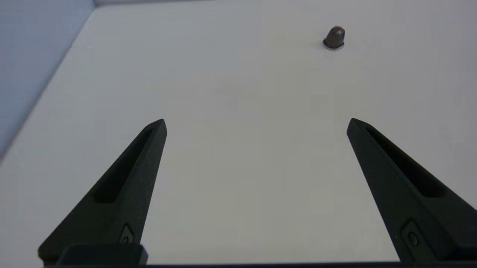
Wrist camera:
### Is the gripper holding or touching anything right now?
No, the gripper's jaws are open and nothing is between them.

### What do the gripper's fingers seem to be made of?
Dark, hard plastic, it seems

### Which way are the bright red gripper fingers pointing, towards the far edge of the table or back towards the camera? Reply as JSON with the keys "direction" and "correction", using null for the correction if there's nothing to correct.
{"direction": "towards the far edge of the table", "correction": "The gripper fingers are black or very dark, not bright red."}

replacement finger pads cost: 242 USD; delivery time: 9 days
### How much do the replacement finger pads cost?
The replacement finger pads cost 242 USD.

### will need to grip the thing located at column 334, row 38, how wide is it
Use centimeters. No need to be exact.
Approximately 3 centimetres.

